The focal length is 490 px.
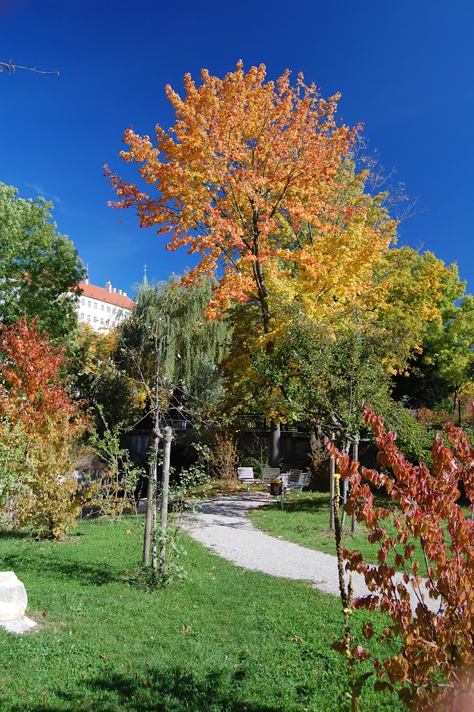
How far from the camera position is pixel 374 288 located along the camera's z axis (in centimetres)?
1325

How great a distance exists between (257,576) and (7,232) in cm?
1626

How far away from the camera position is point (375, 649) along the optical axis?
4.22 m

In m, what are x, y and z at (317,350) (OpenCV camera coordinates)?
(1.76, -0.11, 10.70)

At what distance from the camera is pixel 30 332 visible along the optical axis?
42.4ft

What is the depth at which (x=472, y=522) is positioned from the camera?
8.02 ft

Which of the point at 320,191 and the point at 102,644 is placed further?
the point at 320,191

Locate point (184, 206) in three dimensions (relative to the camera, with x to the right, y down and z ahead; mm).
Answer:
(-1244, -3558, 11672)

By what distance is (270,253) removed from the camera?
12.7 m

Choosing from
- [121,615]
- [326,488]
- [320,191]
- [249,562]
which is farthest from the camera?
[326,488]

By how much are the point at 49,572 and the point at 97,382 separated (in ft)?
60.7

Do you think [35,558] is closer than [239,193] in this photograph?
Yes

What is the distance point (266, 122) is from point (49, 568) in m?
10.8

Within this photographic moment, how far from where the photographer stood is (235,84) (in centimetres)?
1195

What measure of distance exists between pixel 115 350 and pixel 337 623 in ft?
79.7

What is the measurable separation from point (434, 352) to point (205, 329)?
1080 centimetres

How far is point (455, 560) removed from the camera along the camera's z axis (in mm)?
2338

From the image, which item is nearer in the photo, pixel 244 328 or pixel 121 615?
pixel 121 615

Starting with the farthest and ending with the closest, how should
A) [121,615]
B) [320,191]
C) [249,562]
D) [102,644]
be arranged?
[320,191] → [249,562] → [121,615] → [102,644]

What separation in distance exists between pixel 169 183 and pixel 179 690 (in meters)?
10.5

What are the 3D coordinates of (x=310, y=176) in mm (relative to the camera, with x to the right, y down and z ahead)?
(1862, -4540, 12359)

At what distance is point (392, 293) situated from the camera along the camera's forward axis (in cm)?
1608

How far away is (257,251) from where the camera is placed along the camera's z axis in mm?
12711
